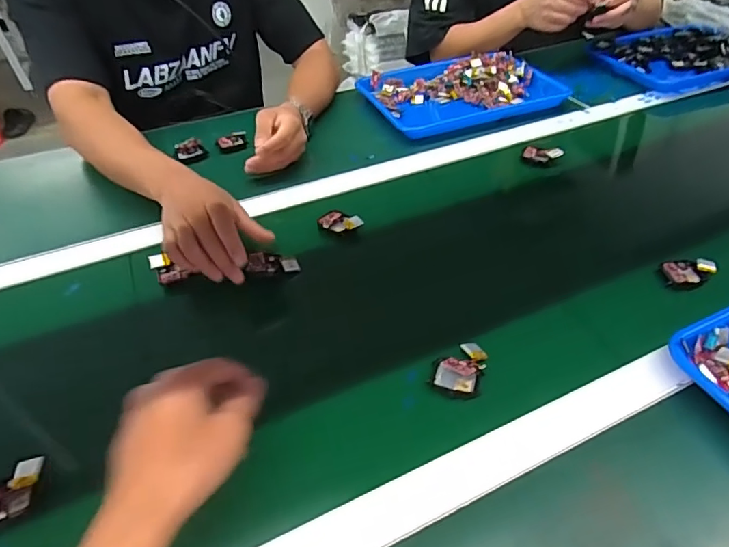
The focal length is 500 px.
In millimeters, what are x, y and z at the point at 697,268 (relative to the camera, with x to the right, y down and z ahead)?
(371, -6, 526)

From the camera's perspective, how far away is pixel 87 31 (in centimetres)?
78.5

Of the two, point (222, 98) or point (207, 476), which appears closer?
point (207, 476)

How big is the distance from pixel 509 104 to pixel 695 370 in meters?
0.580

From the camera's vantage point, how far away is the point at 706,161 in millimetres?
1373

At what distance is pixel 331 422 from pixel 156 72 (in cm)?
68.8

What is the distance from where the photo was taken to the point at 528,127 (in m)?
0.816

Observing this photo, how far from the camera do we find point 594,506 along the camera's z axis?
357mm

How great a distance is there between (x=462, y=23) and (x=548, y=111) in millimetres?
322

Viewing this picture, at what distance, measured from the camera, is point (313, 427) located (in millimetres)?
503

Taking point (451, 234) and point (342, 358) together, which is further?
point (451, 234)

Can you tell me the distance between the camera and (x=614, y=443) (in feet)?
1.286

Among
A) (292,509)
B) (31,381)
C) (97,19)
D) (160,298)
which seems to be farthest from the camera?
(97,19)

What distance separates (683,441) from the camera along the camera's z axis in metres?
0.396

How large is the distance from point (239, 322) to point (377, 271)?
0.243 metres

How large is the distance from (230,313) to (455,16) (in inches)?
32.08

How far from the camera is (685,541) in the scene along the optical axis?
1.117ft

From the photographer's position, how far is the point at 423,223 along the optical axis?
0.858 metres

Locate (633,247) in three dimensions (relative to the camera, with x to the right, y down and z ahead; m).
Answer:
(0.854, -0.082, 1.519)

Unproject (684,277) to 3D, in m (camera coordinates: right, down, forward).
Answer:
(0.346, 0.004, 0.512)

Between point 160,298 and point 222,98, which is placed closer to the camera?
point 160,298

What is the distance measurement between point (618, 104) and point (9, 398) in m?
1.016

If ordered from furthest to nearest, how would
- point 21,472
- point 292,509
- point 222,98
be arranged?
point 222,98 > point 292,509 > point 21,472
